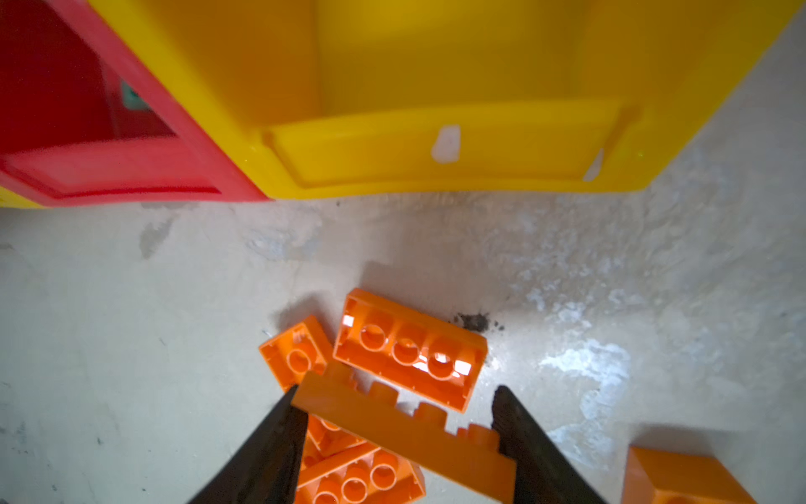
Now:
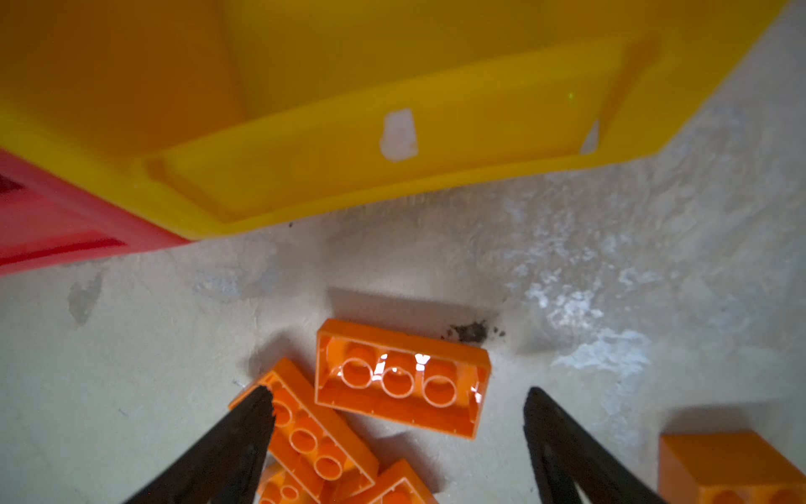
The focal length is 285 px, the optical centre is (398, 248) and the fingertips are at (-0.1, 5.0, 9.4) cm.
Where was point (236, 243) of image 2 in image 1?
[290, 211]
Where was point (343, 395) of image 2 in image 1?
[357, 354]
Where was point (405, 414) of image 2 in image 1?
[407, 380]
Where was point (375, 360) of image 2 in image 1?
[390, 329]
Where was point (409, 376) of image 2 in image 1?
[416, 349]
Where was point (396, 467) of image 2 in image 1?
[391, 425]
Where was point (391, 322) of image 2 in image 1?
[408, 301]
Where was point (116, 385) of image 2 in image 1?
[162, 317]
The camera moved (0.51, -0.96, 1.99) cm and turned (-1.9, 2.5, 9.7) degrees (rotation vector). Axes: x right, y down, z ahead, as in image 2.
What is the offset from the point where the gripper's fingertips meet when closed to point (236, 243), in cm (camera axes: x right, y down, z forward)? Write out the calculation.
Match in image 1: (290, 211)
Lens distortion: small
With the camera's turn undone = (290, 211) rotated by (1.9, -2.5, -9.7) degrees = (269, 221)
Disparity in x = 269 - 236 = 33 px
Pixels from centre = 269 - 398 = -129 px
Depth = (focal length * move right - pixels from centre * move ahead) / disparity = (285 * 0.51 - (-129) * 1.99) / 33 = (145.35 - (-256.71)) / 33 = 402.06 / 33 = 12.2 cm
Right of the camera = (x - centre x) * depth / focal length = (236 - 398) * 12.2 / 285 = -6.9 cm
Down from the camera = (y - centre y) * depth / focal length = (243 - 248) * 12.2 / 285 = -0.2 cm
From the fingertips = (right, down, depth) - fingertips = (-6.9, -0.2, 12.2) - (-0.1, 5.0, 9.4) = (-6.8, -5.2, 2.8) cm
Would closing now pinch that exact spot? no
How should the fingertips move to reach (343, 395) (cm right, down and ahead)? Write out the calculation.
Match in image 1: (357, 354)
Lens distortion: small
With the camera's turn undone = (357, 354) rotated by (1.9, -2.5, -9.7) degrees = (362, 350)
Disparity in y = 350 - 395 = -45 px
Pixels from centre = 350 - 248 = 102 px
Depth = (focal length * move down - pixels from centre * move ahead) / disparity = (285 * (-0.96) - 102 * 1.99) / (-45) = (-273.6 - 202.98) / (-45) = -476.58 / (-45) = 10.6 cm
Right of the camera ≈ -2.0 cm
Down from the camera ≈ 5.1 cm
From the fingertips = (right, down, depth) - fingertips = (-2.0, 5.1, 10.6) - (-0.1, 5.0, 9.4) = (-1.9, 0.1, 1.2) cm
Would closing now pinch that exact spot? maybe
